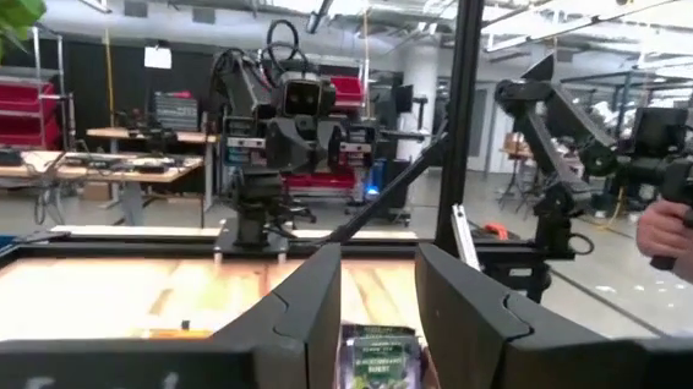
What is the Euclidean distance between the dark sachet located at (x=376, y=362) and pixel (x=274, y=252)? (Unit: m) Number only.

0.39

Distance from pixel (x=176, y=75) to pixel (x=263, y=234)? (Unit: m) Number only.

4.15

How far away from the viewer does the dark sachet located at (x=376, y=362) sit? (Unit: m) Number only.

0.32

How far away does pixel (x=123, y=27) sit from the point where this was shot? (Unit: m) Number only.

4.47

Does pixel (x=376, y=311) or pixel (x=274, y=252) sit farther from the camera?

pixel (x=274, y=252)

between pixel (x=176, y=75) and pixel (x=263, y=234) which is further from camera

pixel (x=176, y=75)

